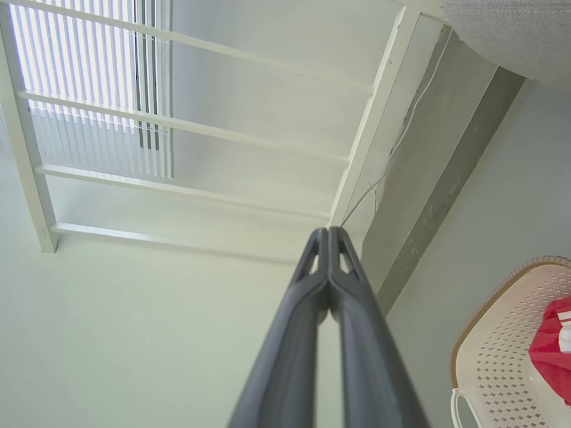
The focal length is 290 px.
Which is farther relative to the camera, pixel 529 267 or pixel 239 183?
pixel 239 183

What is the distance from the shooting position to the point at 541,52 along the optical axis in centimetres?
21.1

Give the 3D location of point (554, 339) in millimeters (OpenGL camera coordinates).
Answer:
(331, -156, -315)

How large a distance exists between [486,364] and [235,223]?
805 mm

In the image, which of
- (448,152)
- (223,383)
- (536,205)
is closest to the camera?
(536,205)

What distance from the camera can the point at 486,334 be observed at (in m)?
0.43

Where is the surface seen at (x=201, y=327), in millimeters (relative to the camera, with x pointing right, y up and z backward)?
(-269, -367, -969)

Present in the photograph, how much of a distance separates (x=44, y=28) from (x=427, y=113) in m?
0.92

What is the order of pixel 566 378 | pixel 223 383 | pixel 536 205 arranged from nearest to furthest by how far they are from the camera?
pixel 566 378 < pixel 536 205 < pixel 223 383

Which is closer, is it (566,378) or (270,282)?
(566,378)

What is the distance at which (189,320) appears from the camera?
38.05 inches

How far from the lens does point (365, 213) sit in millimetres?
956

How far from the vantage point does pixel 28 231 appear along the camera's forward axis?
94.3 cm

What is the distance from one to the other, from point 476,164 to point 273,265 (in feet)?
2.30

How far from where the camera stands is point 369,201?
941 millimetres

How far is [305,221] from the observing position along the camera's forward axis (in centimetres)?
107.7

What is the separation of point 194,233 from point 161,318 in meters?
0.28

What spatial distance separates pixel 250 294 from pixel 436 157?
2.370 feet

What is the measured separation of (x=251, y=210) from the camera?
1047mm

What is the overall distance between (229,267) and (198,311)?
0.551 feet

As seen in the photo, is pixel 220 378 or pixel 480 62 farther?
pixel 220 378

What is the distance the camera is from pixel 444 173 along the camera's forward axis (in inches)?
26.80

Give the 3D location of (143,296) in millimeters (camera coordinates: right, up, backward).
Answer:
(-442, -261, -958)
